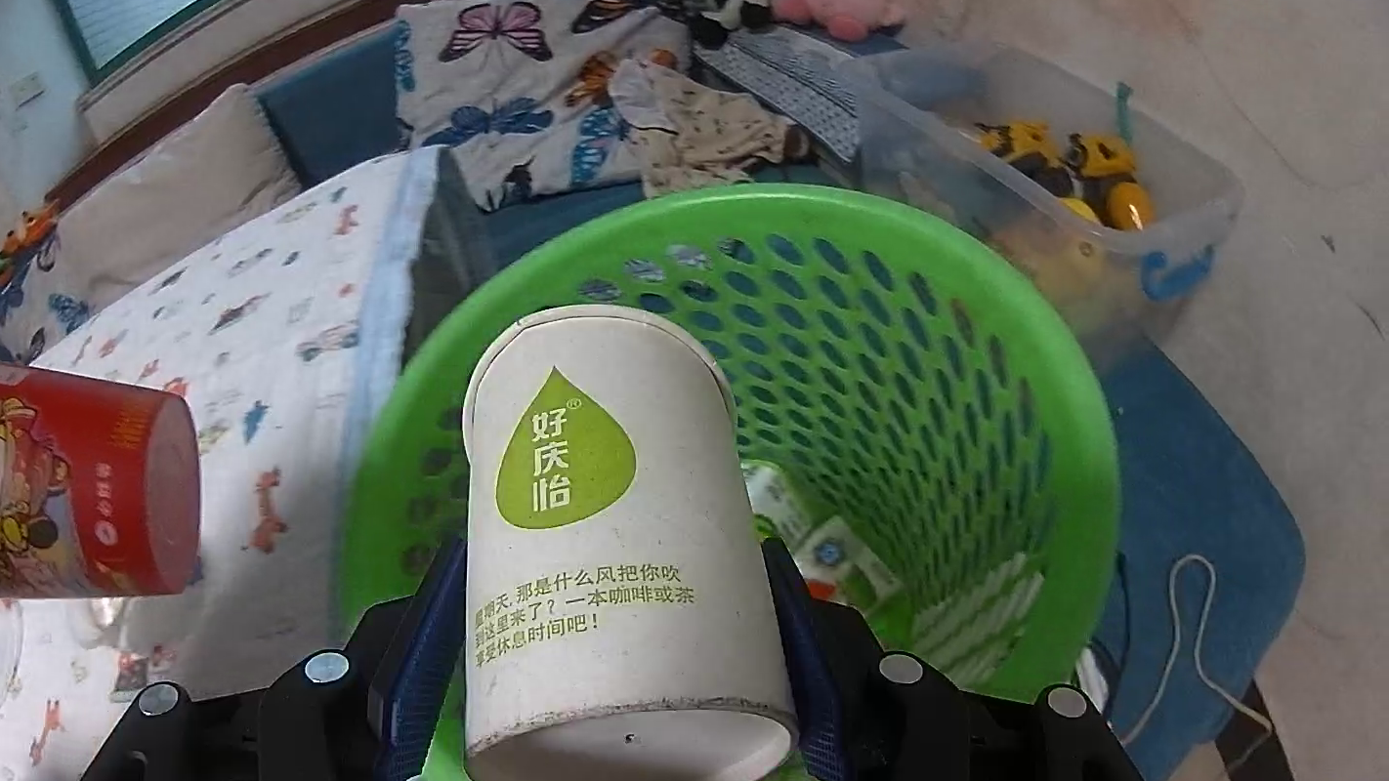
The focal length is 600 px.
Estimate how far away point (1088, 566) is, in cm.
11.8
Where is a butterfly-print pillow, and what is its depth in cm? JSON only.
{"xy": [501, 81], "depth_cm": 101.1}
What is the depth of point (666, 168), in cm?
92.9
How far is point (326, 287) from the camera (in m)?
0.382
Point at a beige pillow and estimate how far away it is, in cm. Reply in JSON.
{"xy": [214, 174], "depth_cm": 96.8}
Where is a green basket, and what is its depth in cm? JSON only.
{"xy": [892, 363], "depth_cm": 26.5}
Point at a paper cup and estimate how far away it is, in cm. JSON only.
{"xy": [626, 668], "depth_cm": 7.1}
